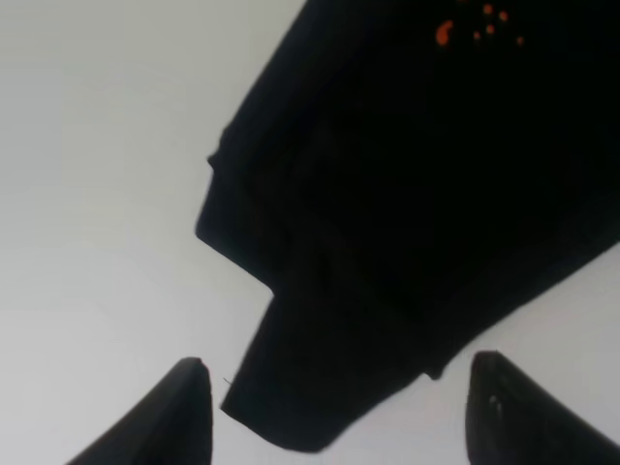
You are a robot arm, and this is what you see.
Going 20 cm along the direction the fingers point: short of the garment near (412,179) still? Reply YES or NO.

NO.

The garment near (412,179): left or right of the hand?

Right.

